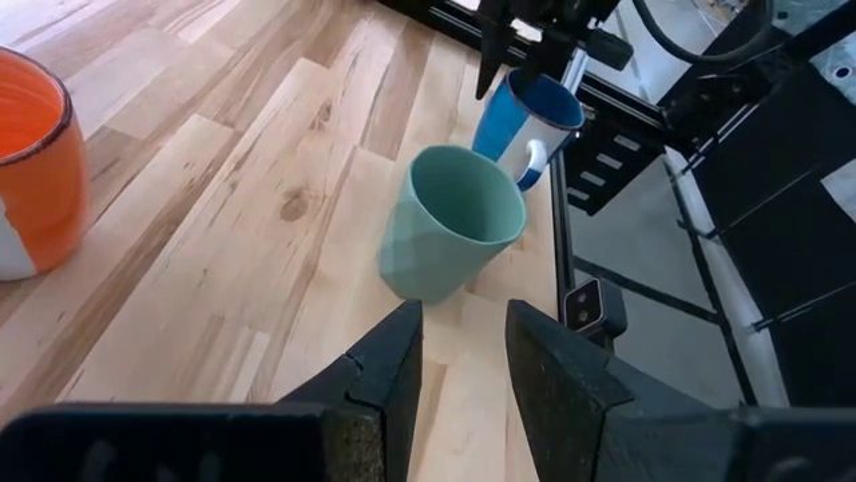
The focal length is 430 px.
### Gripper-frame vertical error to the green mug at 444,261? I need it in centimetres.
5.3 centimetres down.

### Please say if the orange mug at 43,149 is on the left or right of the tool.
Left.

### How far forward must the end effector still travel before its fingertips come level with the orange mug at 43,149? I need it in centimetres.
Roughly 9.7 centimetres.

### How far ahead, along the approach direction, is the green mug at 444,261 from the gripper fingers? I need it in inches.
Roughly 6.7 inches.

